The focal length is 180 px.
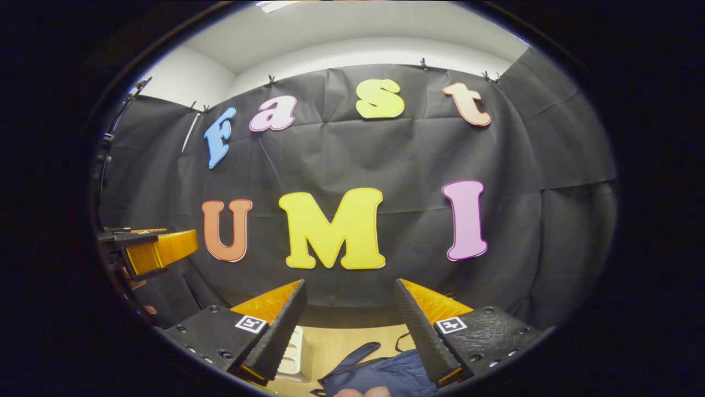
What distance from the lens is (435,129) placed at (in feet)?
1.882

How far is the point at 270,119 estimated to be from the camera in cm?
65.4

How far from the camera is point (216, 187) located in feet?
2.050

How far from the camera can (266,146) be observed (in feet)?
2.084

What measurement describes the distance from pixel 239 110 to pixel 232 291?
100.6cm

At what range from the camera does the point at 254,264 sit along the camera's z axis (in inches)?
24.32

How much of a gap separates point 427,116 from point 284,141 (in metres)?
0.583

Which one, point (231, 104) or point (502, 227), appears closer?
point (502, 227)

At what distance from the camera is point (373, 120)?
603mm

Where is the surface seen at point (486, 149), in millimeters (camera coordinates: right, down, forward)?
(562, -305, 535)

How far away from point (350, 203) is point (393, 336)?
0.640 metres

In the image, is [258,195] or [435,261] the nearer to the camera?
[435,261]

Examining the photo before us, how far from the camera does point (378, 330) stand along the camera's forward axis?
0.634 m

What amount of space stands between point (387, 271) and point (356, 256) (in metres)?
0.121

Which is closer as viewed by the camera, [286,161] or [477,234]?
[477,234]

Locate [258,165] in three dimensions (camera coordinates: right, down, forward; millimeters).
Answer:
(-358, -229, 633)

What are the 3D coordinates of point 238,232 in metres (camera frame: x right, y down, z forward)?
(-0.438, 0.077, 0.623)

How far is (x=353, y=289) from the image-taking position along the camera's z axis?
22.80 inches

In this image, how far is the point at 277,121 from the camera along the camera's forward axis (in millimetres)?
649

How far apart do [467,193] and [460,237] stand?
181 millimetres

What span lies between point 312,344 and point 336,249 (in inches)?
18.72
